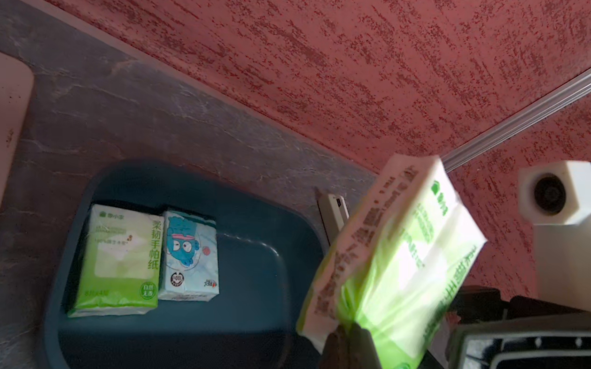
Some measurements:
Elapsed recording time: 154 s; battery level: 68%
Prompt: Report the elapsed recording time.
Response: The elapsed recording time is 154 s.

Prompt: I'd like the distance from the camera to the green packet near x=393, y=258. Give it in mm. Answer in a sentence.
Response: I'd estimate 98 mm.

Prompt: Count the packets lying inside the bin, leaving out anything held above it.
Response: There are two packets lying inside the bin.

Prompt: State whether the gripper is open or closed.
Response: Closed on a packet

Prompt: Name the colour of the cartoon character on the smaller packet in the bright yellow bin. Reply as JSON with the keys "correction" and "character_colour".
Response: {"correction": "The bin is dark teal, not bright yellow.", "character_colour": "blue"}

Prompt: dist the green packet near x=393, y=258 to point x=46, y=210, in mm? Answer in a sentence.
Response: They're about 287 mm apart.

